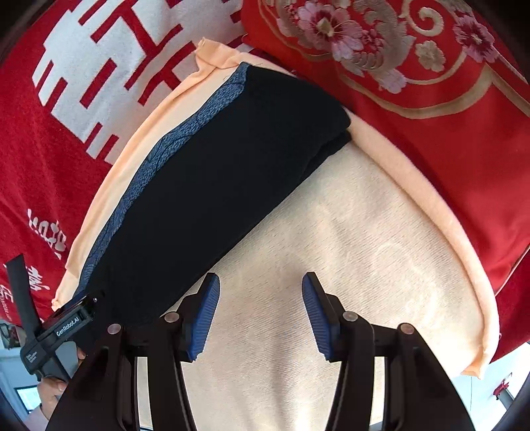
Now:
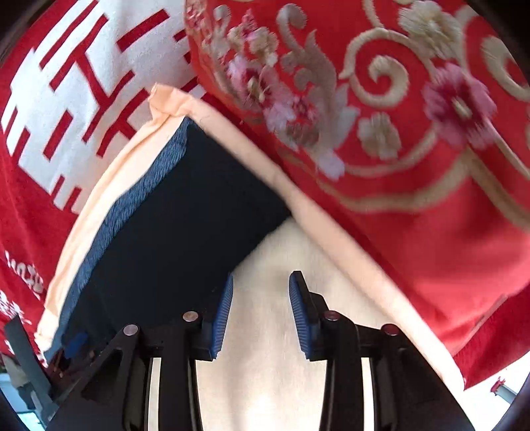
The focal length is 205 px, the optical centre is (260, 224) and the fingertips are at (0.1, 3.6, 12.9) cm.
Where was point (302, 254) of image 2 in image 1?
[360, 179]
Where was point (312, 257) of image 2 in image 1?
[370, 182]
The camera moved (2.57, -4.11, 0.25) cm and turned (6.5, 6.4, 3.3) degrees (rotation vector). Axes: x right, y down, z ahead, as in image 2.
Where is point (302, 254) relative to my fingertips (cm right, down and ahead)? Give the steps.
Match in image 1: (360, 179)
Lens distortion: too large to triangulate
Depth by eye ≈ 13.3 cm
Right of the camera = (x - centre x) · depth / focal length = (302 - 260) · 13.3 / 205 = 2.7 cm
Down from the camera = (y - centre y) · depth / focal length = (254 - 224) · 13.3 / 205 = 1.9 cm
Offset = (right, down, depth) - fingertips = (2.7, 1.9, 13.3) - (0.1, 3.6, 12.9) = (2.6, -1.7, 0.4) cm
Between the fingers? maybe
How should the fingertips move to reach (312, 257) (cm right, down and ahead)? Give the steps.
Match in image 1: (370, 182)
Lens distortion: too large to triangulate
Depth by eye ≈ 13.0 cm
Right of the camera = (x - centre x) · depth / focal length = (312 - 260) · 13.0 / 205 = 3.3 cm
Down from the camera = (y - centre y) · depth / focal length = (257 - 224) · 13.0 / 205 = 2.1 cm
Offset = (right, down, depth) - fingertips = (3.3, 2.1, 13.0) - (0.1, 3.6, 12.9) = (3.2, -1.5, 0.1) cm
Between the fingers? maybe
